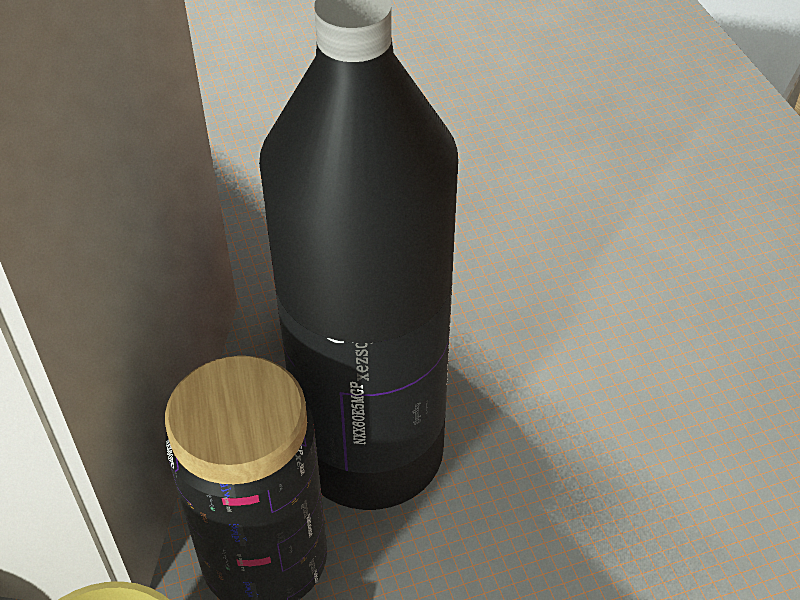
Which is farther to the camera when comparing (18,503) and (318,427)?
(318,427)

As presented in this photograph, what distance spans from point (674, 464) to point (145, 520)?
1.006ft

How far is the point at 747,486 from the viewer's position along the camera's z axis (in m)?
0.647

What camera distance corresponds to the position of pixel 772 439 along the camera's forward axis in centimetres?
66.8

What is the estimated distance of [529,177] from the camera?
81.8 centimetres

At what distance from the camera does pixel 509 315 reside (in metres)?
0.732

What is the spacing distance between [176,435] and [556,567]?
237mm

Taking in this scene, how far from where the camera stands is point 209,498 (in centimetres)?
50.4

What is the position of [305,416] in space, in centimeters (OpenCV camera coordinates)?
(-4.4, 5.4, 51.0)

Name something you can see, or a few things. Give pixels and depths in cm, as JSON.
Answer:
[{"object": "bottle", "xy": [364, 257], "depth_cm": 47.5}]

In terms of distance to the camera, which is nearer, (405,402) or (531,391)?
(405,402)

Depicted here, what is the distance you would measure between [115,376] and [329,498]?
174mm

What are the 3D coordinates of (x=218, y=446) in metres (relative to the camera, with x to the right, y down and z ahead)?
(-0.081, 0.065, 0.494)

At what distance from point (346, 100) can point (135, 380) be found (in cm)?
19.2

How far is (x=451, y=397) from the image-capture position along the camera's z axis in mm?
689

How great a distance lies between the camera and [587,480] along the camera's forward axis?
2.132 feet

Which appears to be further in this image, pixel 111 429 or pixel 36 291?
pixel 111 429

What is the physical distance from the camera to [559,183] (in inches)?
32.05
